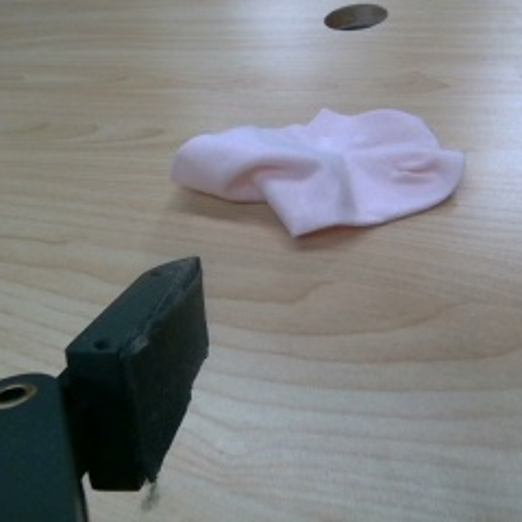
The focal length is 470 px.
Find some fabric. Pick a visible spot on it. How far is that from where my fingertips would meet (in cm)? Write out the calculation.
Where the fingertips would meet: pixel (369, 288), depth ≈ 11.2 cm
Fabric: pixel (353, 170), depth ≈ 22.6 cm
Forward = object depth - fingertip depth = 22.6 - 11.2 = 11.4 cm
Right of the fingertips ≈ 0.1 cm
Down from the fingertips ≈ -4.9 cm
Total distance = √(forward² + right² + down²) = √(11.4² + 0.1² + (-4.9)²) = 12.4 cm
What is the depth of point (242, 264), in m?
0.206
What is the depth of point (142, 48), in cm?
37.8
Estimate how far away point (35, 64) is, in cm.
38.6
